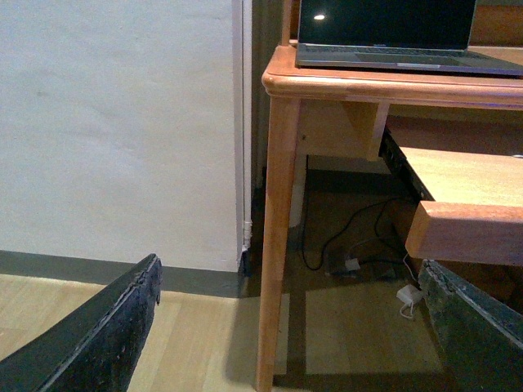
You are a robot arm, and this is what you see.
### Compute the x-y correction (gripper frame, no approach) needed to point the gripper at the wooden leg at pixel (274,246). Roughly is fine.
right: 1 centimetre, then down: 26 centimetres

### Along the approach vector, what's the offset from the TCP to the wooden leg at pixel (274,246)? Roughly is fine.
35 centimetres

